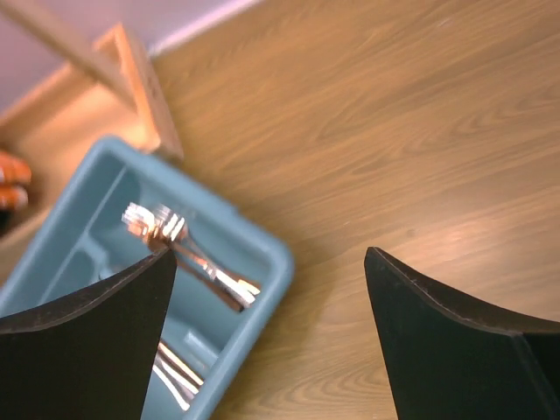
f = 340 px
What is the distance between the surface at 426,407 and the surface at 15,173, measured point to point?
59.0 cm.
What's the z-distance of the surface at 273,255 from the camera?
30.4 cm.
Out of the surface at 146,331 and the surface at 374,403, which is closer in?
The surface at 146,331.
